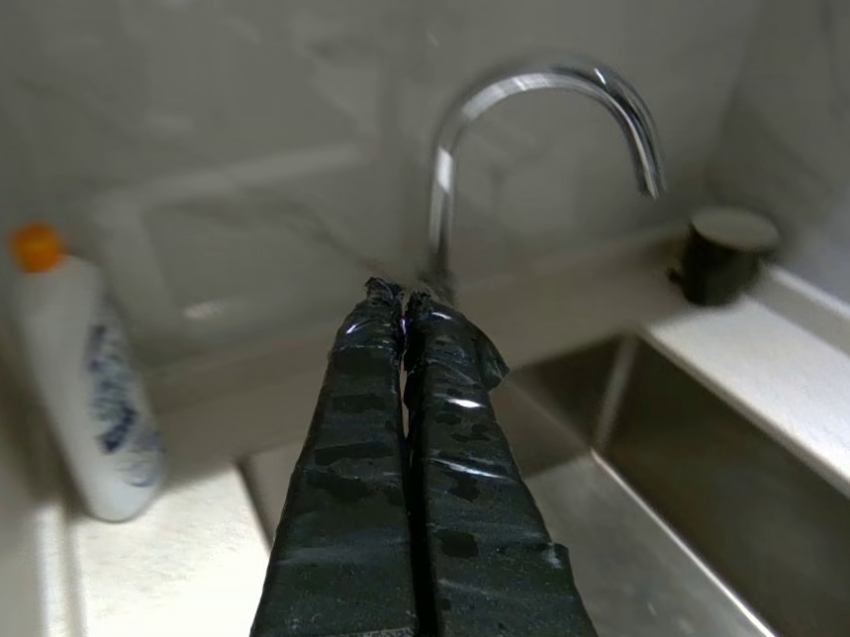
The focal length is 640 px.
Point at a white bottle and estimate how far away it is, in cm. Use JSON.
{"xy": [90, 387], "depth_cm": 48.6}
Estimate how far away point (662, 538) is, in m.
0.764
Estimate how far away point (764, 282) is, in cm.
74.5
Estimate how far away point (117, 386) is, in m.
0.506
